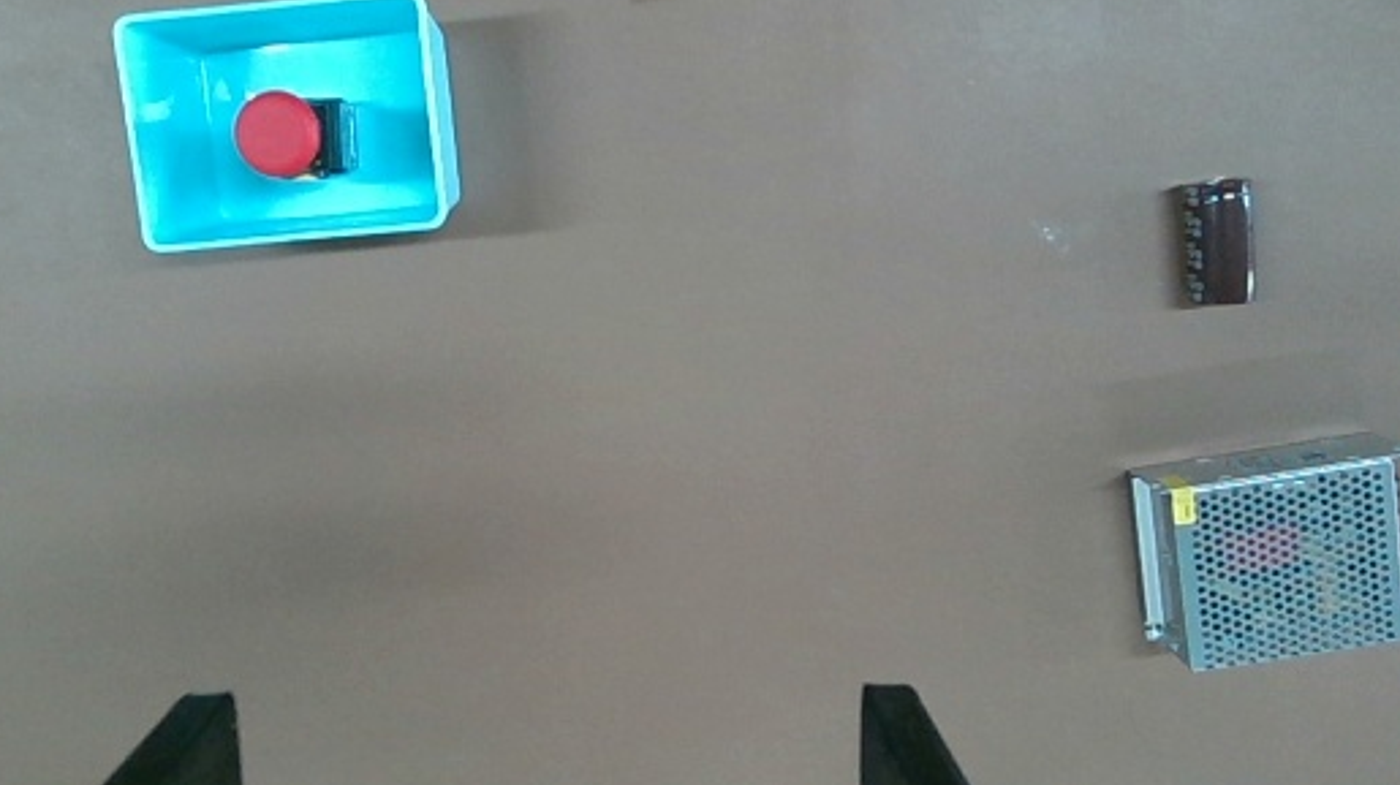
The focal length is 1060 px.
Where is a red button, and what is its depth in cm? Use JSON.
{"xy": [278, 134], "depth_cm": 46.8}
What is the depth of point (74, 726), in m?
0.601
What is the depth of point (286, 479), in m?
0.575
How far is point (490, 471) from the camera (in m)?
0.570
